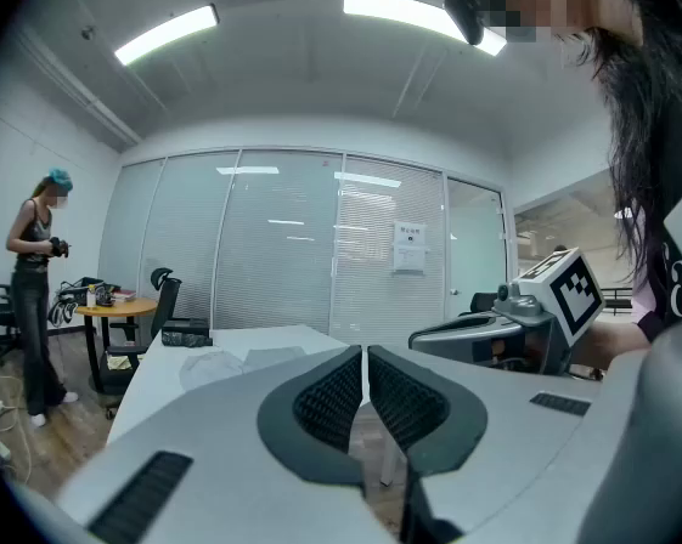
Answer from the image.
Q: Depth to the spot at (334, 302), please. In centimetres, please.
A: The spot at (334, 302) sits about 157.9 cm away.
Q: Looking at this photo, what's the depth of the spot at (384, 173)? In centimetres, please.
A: Around 164.3 cm.
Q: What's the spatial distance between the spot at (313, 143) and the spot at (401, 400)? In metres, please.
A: Around 2.068 m, point to point.
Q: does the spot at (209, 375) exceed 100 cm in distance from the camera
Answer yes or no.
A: no
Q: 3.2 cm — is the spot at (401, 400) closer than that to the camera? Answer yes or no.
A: no
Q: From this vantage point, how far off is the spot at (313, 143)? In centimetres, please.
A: I'd say 160.8 cm.
